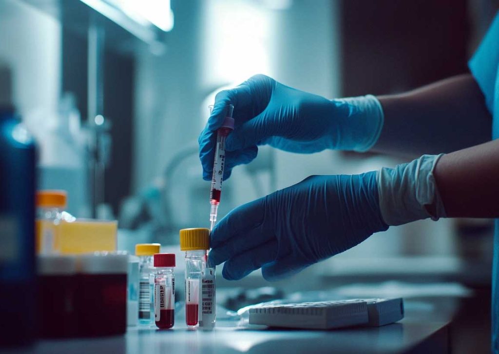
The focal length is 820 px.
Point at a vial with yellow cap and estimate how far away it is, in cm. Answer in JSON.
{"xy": [198, 278], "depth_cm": 76.4}
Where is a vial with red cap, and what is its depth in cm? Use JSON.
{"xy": [164, 290], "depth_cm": 75.5}
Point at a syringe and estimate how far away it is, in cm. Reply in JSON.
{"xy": [220, 164], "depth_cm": 82.0}
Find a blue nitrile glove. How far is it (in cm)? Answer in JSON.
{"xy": [288, 123], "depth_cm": 89.2}
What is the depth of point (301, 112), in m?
0.894
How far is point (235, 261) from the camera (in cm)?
81.0
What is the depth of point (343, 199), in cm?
78.0
